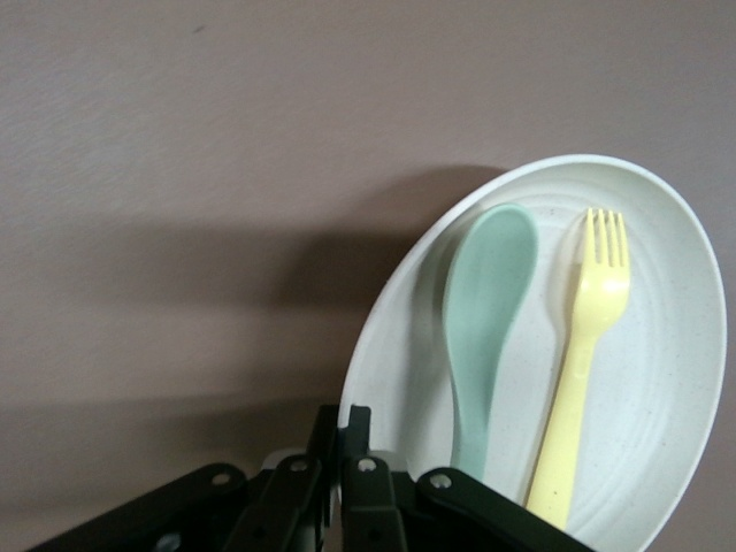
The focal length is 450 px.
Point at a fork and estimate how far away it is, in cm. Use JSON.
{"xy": [602, 296], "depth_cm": 18.3}
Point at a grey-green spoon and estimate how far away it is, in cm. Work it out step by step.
Pixel: (491, 269)
Endpoints: (454, 421), (508, 203)
Apparent size = sqrt((508 - 454)^2 + (421 - 203)^2) = 225 px
Actual size: about 8.0 cm
Depth = focal length * actual size / apparent size = 450 * 8.0 / 225 = 16.0 cm
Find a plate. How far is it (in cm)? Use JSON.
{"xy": [658, 362], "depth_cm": 21.2}
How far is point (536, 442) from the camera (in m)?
0.200
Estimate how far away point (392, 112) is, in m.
0.174
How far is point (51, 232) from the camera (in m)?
0.141
